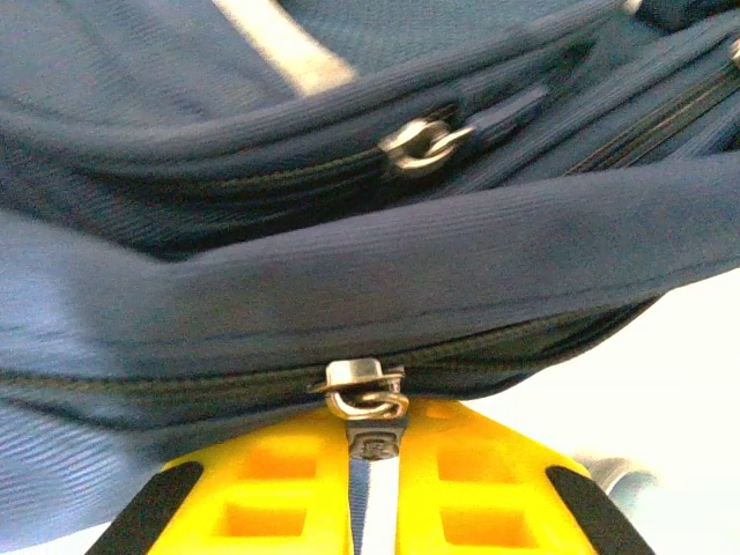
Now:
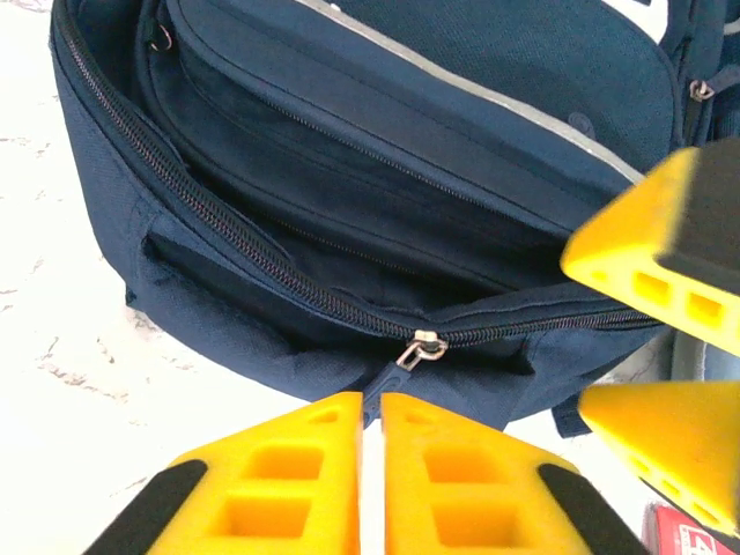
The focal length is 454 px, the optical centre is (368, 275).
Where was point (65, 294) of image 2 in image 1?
out of view
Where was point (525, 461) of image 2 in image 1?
on the gripper
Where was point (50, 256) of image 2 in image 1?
out of view
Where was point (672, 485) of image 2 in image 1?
out of view
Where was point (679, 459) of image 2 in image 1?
out of view
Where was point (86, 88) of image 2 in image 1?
out of view
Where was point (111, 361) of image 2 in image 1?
out of view
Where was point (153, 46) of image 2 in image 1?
out of view
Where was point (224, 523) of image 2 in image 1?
on the gripper
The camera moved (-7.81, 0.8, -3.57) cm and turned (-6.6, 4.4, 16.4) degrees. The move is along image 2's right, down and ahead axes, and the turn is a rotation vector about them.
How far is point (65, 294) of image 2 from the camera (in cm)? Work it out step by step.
Match in image 1: out of view, so can't triangulate
Depth by eye ≈ 18.6 cm
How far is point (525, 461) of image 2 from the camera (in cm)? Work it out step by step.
Match in image 1: it moves with the camera, so can't triangulate
Depth by eye ≈ 6.5 cm
